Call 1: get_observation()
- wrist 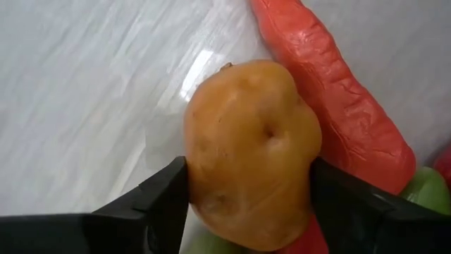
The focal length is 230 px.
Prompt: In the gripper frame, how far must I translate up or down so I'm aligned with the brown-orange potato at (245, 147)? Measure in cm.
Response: 1.9 centimetres up

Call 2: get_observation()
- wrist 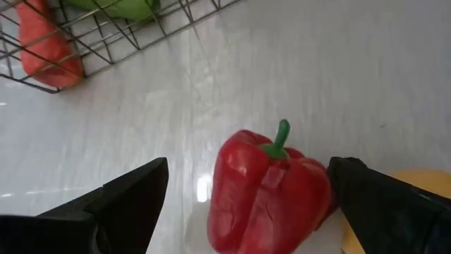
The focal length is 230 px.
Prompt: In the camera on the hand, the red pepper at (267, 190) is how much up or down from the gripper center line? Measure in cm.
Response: 1.1 centimetres down

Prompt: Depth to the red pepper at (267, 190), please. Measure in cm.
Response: 11.2 centimetres

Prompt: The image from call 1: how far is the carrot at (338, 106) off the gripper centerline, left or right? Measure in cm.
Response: 4.6 centimetres right

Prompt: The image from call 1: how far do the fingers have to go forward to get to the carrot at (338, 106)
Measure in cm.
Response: 1.5 centimetres

